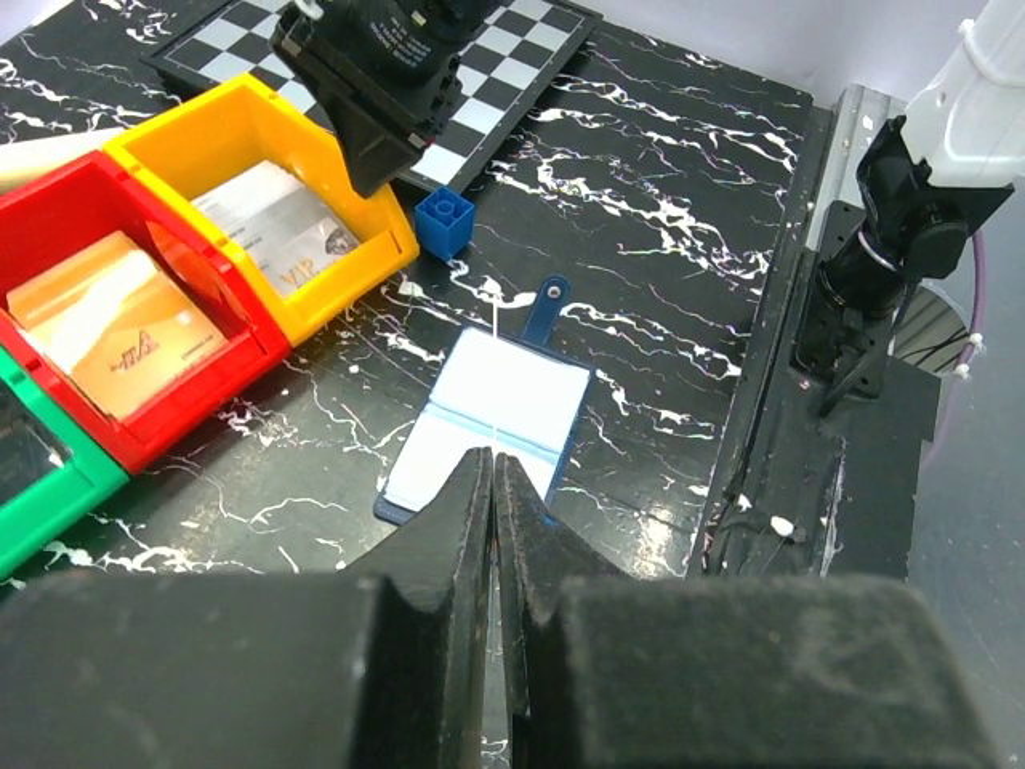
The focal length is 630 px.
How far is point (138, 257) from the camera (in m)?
0.414
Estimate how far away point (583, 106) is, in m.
0.606
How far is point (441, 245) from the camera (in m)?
0.479
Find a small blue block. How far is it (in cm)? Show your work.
Position in the image: (442, 220)
Edges: (416, 206), (470, 240)
Size in pixels = √((470 - 416)² + (240 - 206)²) = 64 px
Actual size ≈ 4.9 cm
Distance = focal length × actual size / size in pixels = 630 × 4.9 / 64 = 48.2 cm
